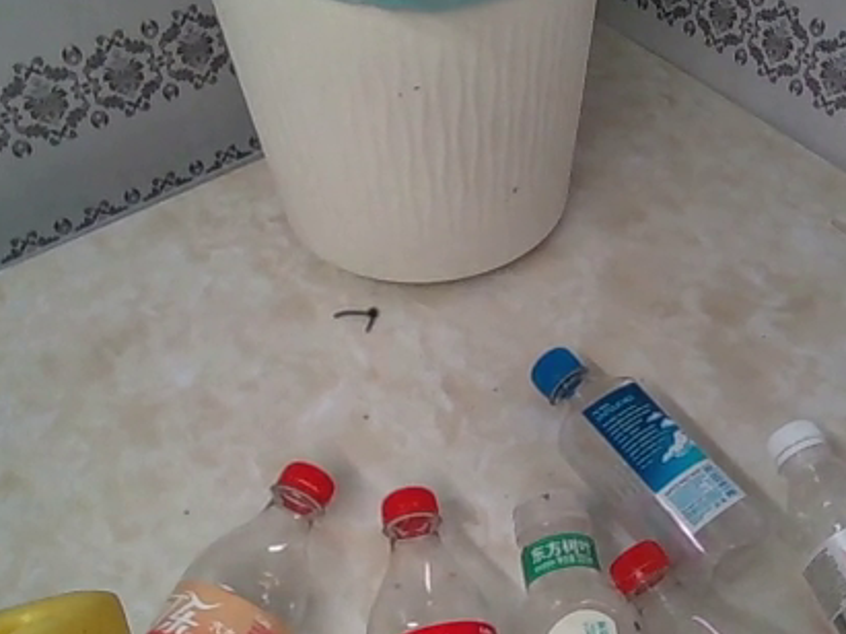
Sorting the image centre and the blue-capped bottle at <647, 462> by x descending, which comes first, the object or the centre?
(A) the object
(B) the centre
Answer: (A) the object
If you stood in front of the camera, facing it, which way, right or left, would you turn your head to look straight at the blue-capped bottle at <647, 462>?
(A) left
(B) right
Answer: (A) left
